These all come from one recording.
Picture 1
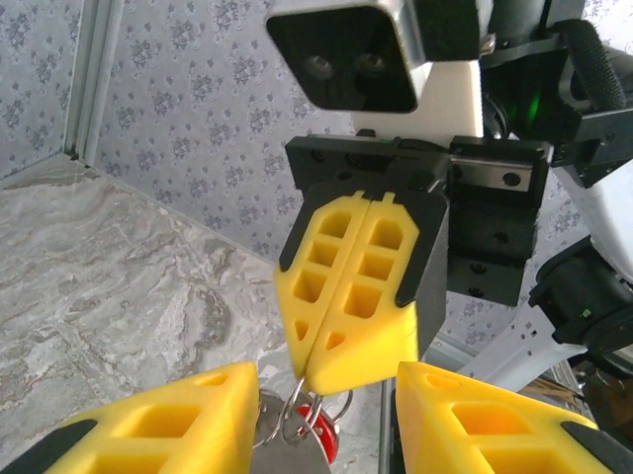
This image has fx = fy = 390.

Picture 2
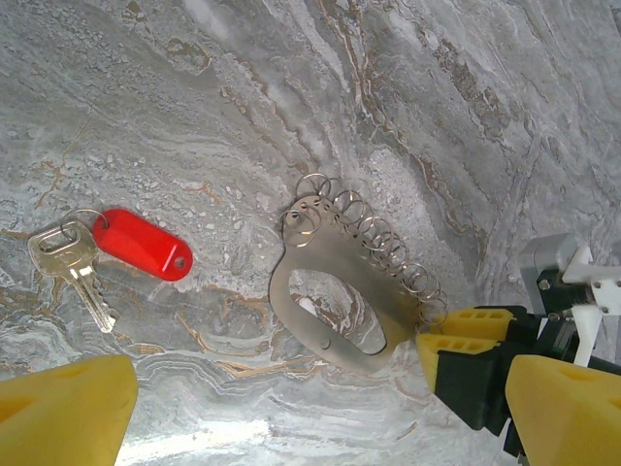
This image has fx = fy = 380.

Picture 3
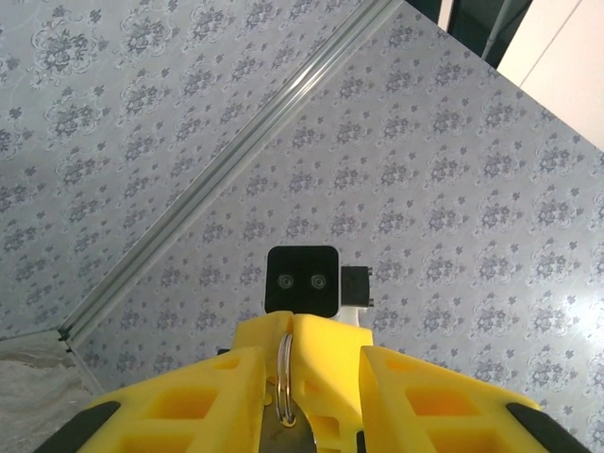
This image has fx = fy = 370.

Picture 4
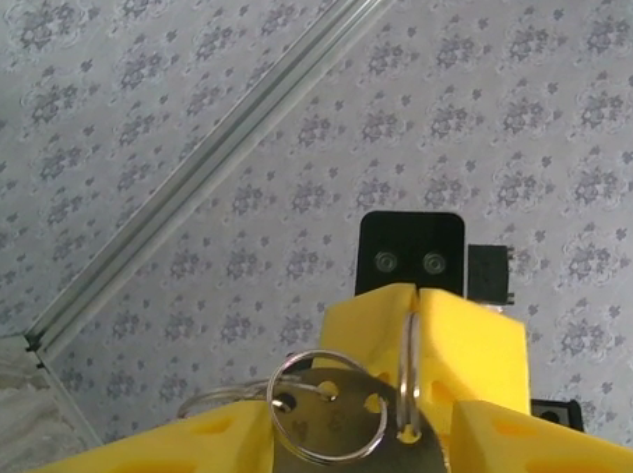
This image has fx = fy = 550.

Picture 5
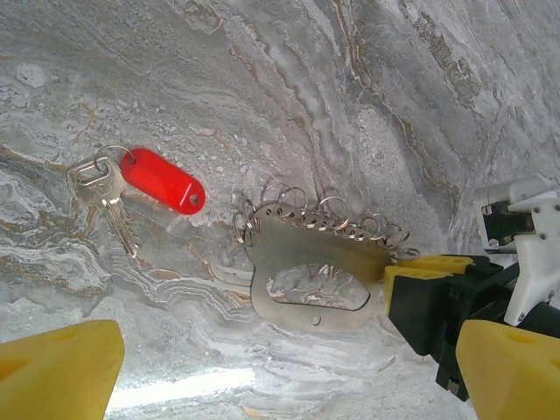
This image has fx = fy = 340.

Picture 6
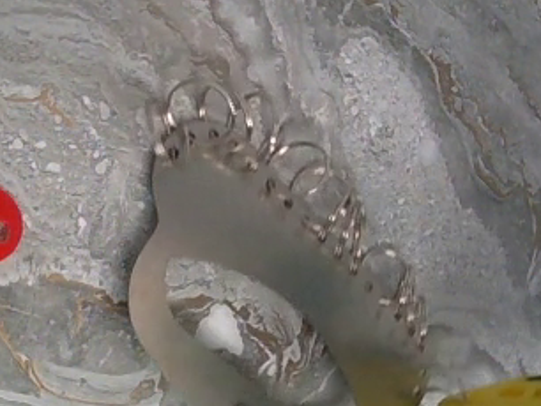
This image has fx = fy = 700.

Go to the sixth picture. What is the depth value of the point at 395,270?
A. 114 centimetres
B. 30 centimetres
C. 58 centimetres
B.
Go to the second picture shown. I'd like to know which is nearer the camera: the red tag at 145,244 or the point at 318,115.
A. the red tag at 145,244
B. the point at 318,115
A.
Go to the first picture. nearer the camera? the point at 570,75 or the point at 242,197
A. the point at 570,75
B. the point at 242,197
A.
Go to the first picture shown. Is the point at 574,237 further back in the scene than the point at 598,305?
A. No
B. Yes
B.
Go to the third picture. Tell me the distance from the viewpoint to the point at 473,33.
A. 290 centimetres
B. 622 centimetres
A.
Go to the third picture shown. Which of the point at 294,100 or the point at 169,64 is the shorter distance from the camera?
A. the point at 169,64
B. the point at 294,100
A.
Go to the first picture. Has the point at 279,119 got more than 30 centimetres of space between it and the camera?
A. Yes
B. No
A.
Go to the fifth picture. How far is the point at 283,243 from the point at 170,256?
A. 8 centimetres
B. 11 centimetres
A.
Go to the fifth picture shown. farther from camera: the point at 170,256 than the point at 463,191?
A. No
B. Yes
A.
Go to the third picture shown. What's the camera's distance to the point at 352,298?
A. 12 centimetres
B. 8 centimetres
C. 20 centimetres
C.
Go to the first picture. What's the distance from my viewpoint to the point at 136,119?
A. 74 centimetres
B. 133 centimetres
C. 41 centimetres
A.
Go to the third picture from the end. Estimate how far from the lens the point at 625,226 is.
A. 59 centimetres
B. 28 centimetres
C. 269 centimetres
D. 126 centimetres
A.
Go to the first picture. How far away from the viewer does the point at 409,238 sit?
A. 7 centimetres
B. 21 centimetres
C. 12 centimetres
C.
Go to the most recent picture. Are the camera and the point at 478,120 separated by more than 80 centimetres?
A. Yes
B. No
B.
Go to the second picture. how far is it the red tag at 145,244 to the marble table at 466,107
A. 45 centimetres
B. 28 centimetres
B.
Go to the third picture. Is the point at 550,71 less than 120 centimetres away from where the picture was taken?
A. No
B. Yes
A.
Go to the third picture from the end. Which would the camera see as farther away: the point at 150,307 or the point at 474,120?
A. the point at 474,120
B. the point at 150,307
B.
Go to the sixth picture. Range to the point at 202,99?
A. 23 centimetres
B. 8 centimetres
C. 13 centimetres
A.
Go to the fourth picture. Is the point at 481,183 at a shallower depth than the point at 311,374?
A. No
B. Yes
A.
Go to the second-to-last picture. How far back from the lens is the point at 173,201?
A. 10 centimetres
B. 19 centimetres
B.
